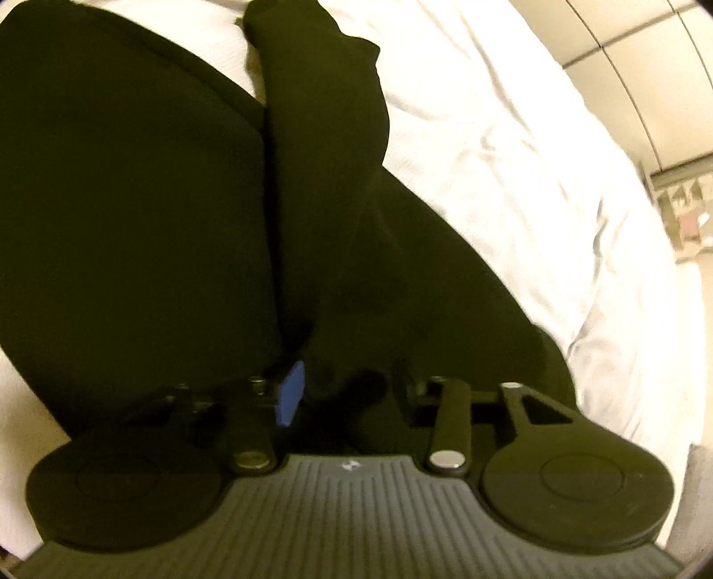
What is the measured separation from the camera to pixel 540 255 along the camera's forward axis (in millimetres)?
296

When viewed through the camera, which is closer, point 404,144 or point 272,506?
point 272,506

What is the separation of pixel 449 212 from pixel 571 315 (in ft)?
0.755

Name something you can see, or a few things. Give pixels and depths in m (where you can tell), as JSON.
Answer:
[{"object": "long sleeve", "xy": [321, 112]}, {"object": "white bed sheet", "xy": [513, 156], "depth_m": 0.302}, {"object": "black garment", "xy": [134, 201]}]

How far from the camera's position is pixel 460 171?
244mm

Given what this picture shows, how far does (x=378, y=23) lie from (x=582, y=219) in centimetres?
38.0

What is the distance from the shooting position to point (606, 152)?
24.67 inches

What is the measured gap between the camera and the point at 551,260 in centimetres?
30.8

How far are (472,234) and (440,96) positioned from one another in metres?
0.129

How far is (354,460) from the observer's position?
0.200 ft

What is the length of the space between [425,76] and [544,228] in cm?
20.2

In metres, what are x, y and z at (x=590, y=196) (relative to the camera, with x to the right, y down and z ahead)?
(0.411, -0.145, 0.436)

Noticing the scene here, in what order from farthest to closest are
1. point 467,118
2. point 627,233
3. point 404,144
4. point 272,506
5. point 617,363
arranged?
point 627,233 → point 617,363 → point 467,118 → point 404,144 → point 272,506

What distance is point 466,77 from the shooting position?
0.934ft

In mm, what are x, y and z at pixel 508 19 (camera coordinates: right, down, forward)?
(331, -544, 460)

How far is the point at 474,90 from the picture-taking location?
11.35 inches

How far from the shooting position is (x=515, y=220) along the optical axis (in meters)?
0.279

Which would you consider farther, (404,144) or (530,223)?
(530,223)
